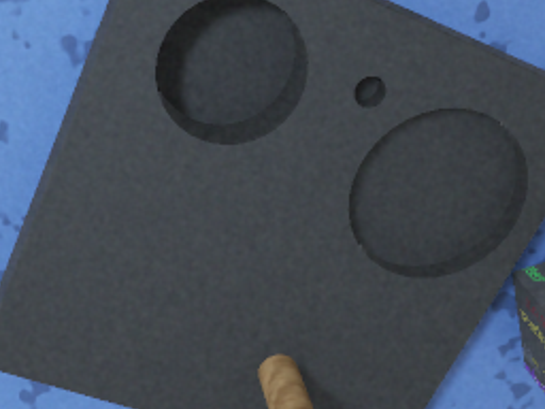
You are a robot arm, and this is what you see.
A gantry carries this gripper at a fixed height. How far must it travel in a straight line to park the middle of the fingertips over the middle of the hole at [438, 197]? 3 inches
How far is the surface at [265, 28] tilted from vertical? 90 degrees
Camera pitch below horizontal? 64 degrees
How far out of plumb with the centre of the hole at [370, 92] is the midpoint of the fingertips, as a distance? 2 inches
